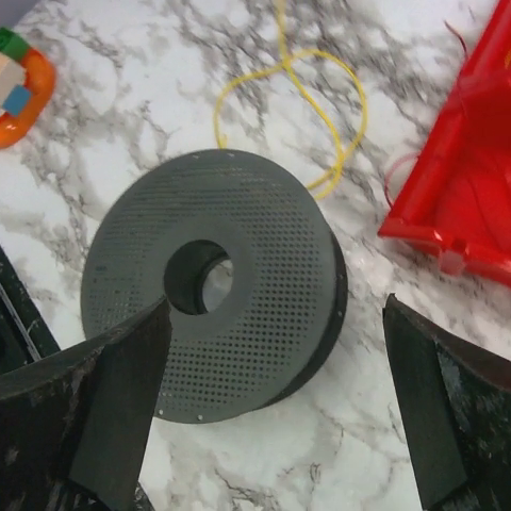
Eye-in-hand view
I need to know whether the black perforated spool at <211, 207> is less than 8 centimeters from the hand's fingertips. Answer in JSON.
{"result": false}
